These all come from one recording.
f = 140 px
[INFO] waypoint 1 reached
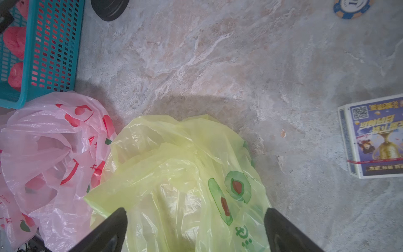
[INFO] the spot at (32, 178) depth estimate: 35.3 centimeters
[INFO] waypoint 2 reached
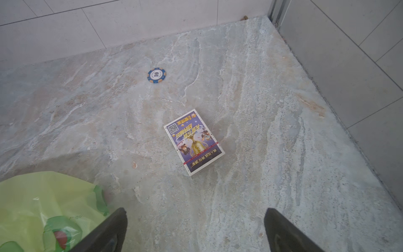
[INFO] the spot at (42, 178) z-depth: 17.3 centimeters
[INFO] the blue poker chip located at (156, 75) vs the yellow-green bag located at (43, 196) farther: the blue poker chip
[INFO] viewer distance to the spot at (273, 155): 21.8 centimeters
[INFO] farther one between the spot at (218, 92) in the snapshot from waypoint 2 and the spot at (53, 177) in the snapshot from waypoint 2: the spot at (218, 92) in the snapshot from waypoint 2
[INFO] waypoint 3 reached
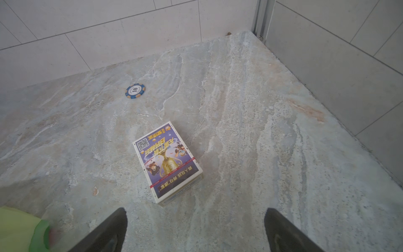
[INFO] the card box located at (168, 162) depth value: 17.3 centimeters
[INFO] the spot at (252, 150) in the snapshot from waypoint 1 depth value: 23.8 centimeters
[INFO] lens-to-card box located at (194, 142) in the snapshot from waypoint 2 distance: 21.6 centimeters
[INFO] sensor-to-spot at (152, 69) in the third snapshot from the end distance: 30.8 centimeters
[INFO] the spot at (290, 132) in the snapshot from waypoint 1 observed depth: 21.9 centimeters
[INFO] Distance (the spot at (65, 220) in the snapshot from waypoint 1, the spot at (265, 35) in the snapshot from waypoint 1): 44.7 centimeters
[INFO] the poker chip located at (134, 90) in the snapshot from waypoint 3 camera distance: 29.0 centimeters
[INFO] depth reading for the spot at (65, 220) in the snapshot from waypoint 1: 24.4 centimeters
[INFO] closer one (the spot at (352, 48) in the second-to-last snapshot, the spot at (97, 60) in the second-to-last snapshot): the spot at (352, 48) in the second-to-last snapshot
